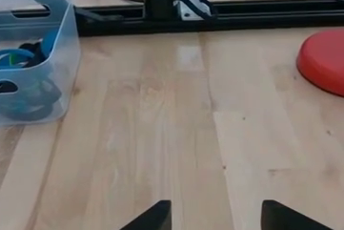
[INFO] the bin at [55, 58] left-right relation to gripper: Left
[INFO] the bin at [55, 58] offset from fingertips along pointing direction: 27.7 centimeters
